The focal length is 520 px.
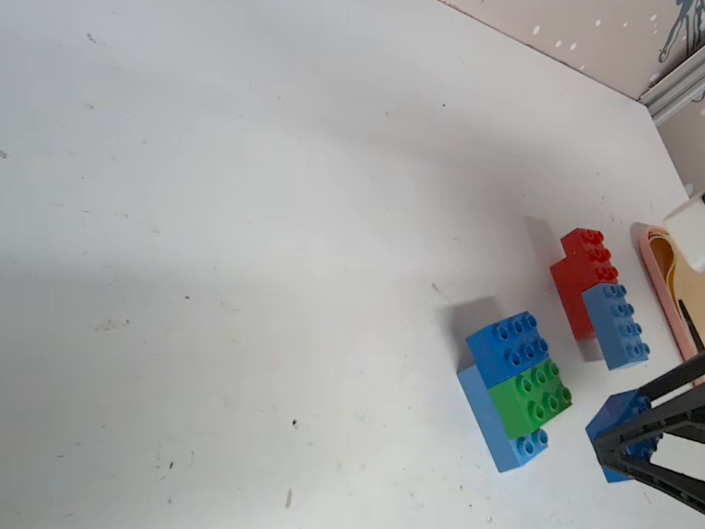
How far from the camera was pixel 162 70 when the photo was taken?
1.048 ft

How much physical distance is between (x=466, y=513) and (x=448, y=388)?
7.0 centimetres

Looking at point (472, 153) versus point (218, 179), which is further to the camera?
point (472, 153)

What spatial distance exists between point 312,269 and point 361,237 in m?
0.047

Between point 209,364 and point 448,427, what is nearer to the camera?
point 209,364

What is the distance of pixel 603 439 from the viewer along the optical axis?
268 mm

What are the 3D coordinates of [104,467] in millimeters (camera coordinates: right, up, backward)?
(-95, -75, -215)

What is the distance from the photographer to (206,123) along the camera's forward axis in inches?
12.52

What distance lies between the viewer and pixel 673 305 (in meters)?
0.511

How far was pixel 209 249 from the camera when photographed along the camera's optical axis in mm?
283

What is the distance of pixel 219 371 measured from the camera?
0.836ft

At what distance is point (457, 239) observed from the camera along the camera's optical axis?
39.2 cm

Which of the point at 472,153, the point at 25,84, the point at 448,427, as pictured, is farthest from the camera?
the point at 472,153

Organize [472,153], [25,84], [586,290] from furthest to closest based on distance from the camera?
[472,153] → [586,290] → [25,84]

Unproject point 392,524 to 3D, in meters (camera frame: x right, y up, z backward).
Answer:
(0.022, -0.125, -0.262)

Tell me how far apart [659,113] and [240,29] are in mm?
733

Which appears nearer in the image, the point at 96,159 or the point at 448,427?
the point at 96,159

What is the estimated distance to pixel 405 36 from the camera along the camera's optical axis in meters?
0.481

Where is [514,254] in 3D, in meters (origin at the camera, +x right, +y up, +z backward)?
(0.137, 0.008, -0.423)

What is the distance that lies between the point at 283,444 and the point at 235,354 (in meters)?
0.047

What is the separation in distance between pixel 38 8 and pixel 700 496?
1.323 feet

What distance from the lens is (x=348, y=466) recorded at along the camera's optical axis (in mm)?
264

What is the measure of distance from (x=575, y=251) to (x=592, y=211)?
0.450 feet
